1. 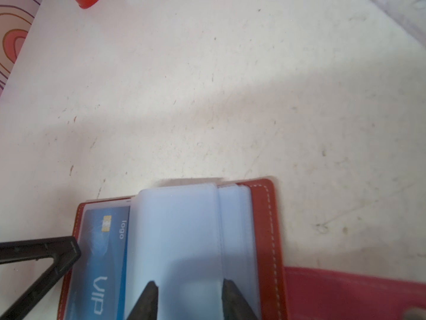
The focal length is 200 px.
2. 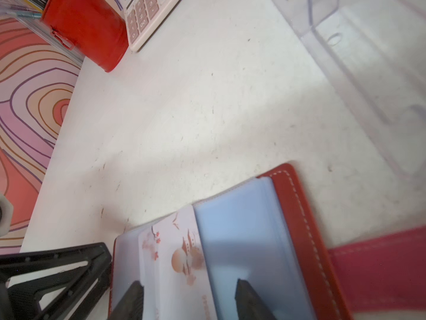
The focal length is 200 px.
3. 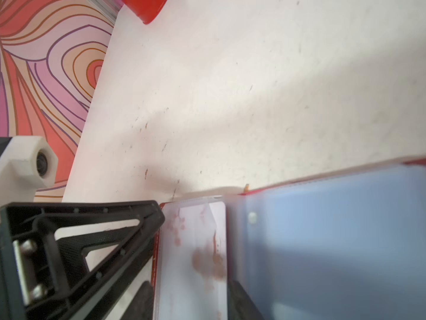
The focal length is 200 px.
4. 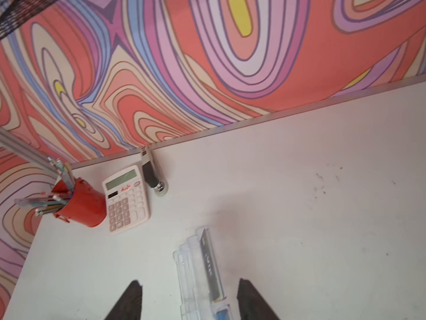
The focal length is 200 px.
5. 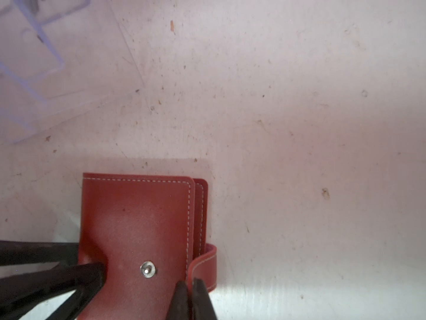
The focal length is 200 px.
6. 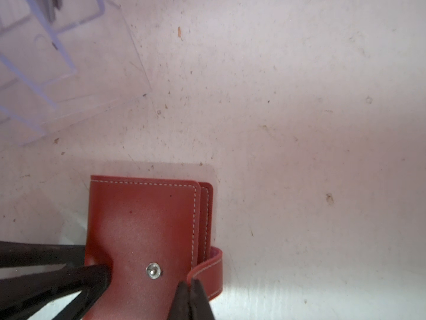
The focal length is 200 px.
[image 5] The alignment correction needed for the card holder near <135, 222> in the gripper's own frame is three centimetres left and one centimetre up.
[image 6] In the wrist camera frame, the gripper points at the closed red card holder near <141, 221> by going up.
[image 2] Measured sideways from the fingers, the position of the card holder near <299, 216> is five centimetres right.
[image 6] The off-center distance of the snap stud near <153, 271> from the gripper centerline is two centimetres left.
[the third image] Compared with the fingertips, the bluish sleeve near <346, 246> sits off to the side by seven centimetres right.
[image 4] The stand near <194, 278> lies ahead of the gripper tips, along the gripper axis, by twenty centimetres.
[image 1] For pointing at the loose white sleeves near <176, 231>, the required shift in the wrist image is up.
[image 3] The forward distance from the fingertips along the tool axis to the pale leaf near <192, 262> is three centimetres.
